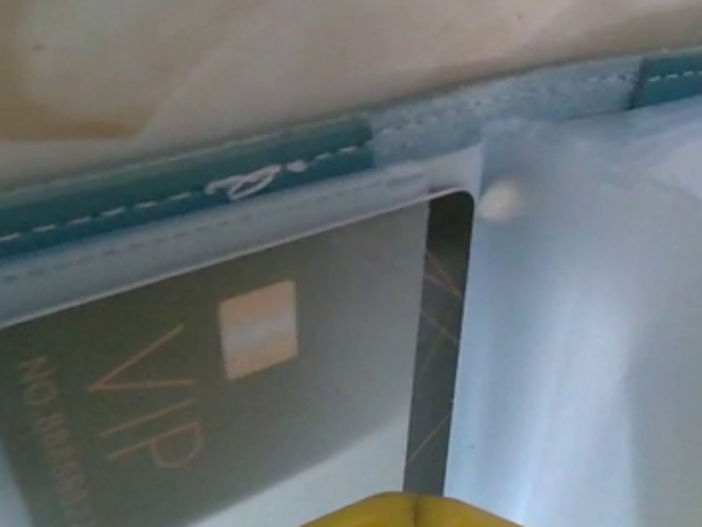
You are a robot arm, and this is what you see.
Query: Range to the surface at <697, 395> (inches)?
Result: 3.4 inches
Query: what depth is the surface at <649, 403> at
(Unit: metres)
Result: 0.093 metres
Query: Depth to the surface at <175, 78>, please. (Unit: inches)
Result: 2.9 inches
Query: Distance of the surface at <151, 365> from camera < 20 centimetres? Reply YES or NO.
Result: YES
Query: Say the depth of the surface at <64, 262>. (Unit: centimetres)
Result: 7.1 centimetres
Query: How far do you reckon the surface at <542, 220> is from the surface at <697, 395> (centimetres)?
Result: 2.7 centimetres
